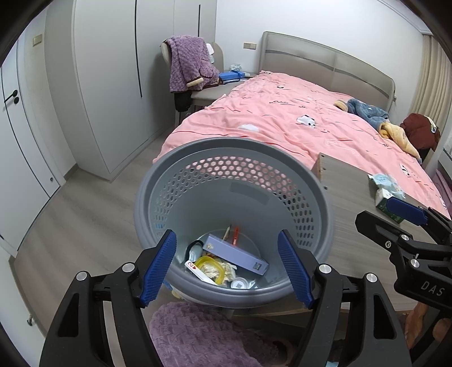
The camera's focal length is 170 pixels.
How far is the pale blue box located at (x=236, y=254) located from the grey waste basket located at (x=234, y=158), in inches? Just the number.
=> 7.9
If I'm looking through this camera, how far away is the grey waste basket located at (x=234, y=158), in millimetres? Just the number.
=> 321
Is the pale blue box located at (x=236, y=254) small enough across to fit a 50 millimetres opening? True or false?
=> true
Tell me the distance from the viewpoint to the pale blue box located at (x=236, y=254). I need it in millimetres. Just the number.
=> 357
